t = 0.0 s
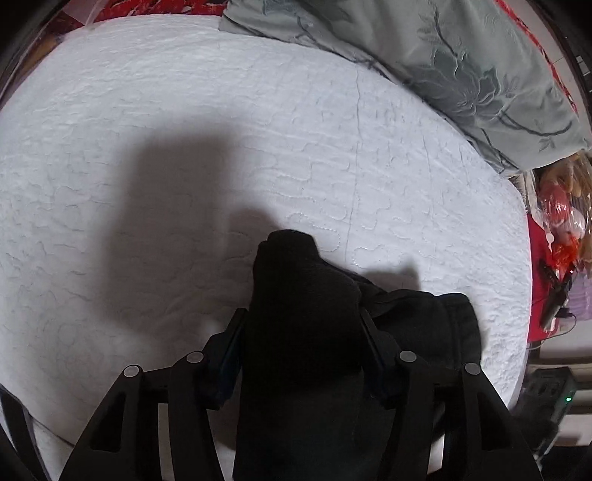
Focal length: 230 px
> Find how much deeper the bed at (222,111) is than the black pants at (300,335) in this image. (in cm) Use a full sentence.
In this image, the bed at (222,111) is behind the black pants at (300,335) by roughly 3.5 cm.
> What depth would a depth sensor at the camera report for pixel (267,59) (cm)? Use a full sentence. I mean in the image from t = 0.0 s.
Along the camera's viewing axis, pixel (267,59) is 14.7 cm out.
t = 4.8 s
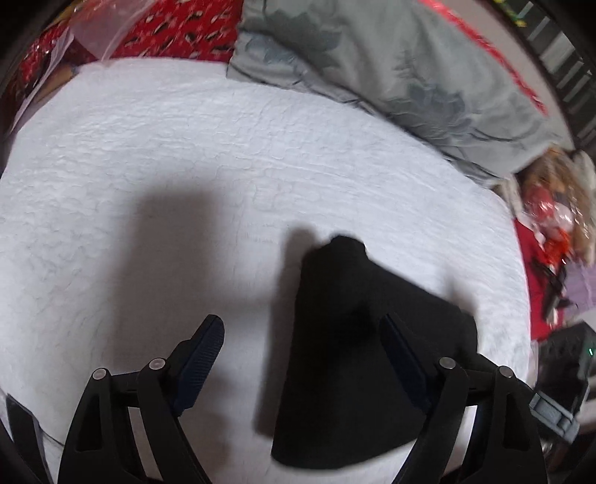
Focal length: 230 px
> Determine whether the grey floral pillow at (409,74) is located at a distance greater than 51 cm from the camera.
no
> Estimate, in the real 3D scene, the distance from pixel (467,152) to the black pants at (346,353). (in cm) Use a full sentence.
Measured point to point, pixel (467,152) and the black pants at (346,353) are 46.2 cm apart.
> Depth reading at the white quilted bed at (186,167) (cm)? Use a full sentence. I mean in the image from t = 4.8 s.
The white quilted bed at (186,167) is at a depth of 14.3 cm.
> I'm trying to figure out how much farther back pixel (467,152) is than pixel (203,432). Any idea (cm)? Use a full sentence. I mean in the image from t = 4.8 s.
Along the viewing axis, pixel (467,152) lies beyond pixel (203,432) by 24.7 cm.
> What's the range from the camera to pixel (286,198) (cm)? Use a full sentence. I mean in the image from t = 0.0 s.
Pixel (286,198) is at a depth of 12.4 cm.
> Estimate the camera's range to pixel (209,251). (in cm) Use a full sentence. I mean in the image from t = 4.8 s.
From the look of it, pixel (209,251) is 13.2 cm from the camera.
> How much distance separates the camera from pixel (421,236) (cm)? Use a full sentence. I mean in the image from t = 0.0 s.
From the lens, pixel (421,236) is about 14.8 cm away.
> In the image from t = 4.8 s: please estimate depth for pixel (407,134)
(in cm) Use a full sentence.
Along the camera's viewing axis, pixel (407,134) is 25.3 cm out.
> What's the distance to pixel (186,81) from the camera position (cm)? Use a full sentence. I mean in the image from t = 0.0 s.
The photo places pixel (186,81) at a depth of 12.1 cm.
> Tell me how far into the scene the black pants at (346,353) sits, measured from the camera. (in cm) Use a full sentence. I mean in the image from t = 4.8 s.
Measured from the camera, the black pants at (346,353) are 11.1 cm away.
